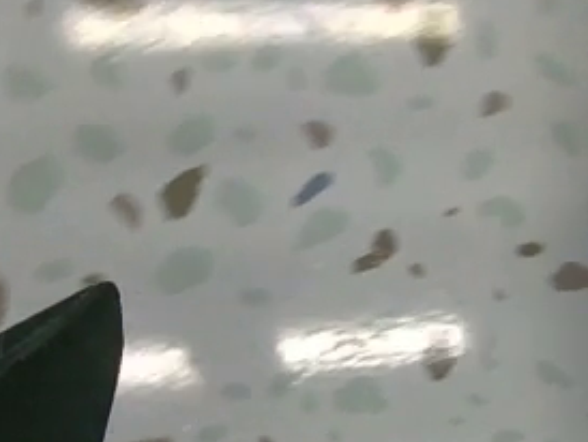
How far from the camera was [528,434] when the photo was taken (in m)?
0.331

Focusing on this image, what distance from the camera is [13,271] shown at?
11.69 inches

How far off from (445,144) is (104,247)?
0.127 m

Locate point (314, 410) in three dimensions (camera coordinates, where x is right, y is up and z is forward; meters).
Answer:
(0.008, -0.071, 0.318)

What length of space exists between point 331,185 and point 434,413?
9.8 centimetres

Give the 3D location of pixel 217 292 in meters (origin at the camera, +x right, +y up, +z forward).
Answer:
(-0.027, -0.026, 0.307)

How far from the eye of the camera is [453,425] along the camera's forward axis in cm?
32.6

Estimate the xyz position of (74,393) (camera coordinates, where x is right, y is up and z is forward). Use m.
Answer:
(-0.032, -0.026, 0.129)

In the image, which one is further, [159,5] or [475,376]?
[475,376]

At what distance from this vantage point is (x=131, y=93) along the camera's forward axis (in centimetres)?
29.3

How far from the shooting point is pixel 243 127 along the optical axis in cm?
30.0

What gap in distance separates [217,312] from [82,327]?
175 millimetres

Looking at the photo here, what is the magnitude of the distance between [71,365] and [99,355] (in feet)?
0.045

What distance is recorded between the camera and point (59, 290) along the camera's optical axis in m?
0.300

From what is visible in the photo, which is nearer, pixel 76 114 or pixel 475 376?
pixel 76 114

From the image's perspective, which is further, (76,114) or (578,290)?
(578,290)

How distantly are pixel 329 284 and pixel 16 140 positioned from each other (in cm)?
11.9

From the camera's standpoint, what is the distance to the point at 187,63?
0.294 meters

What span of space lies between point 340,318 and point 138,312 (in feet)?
0.238

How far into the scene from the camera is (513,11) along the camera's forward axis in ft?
1.005

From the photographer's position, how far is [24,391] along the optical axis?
0.368 ft
